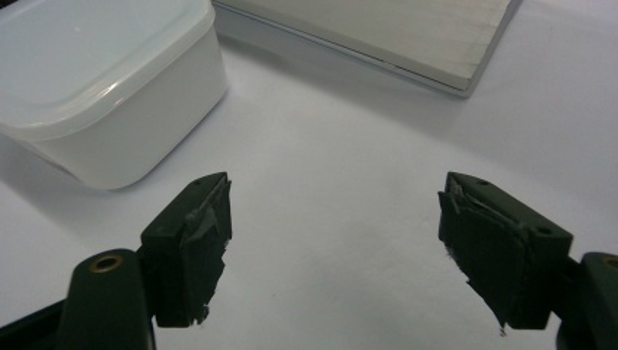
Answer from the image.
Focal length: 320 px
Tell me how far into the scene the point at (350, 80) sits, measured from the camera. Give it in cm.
Around 23.3 cm.

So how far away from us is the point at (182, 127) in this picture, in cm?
Around 19.7 cm.

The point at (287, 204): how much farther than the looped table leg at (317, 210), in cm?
No looped table leg visible.

